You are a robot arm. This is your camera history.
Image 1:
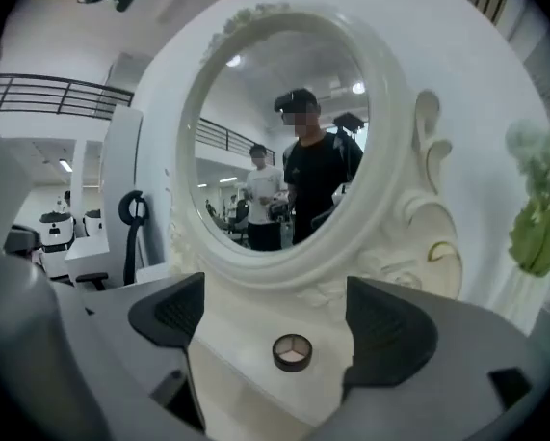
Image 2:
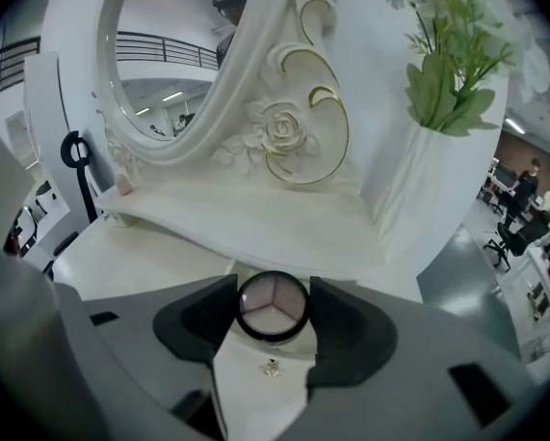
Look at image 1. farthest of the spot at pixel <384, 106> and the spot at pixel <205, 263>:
The spot at pixel <205, 263>
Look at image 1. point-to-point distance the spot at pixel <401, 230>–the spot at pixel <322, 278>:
0.11 metres
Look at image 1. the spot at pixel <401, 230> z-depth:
0.12 metres
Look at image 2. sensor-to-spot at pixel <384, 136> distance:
0.14 metres
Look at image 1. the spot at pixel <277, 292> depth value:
0.22 metres
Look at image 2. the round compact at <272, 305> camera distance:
0.08 metres
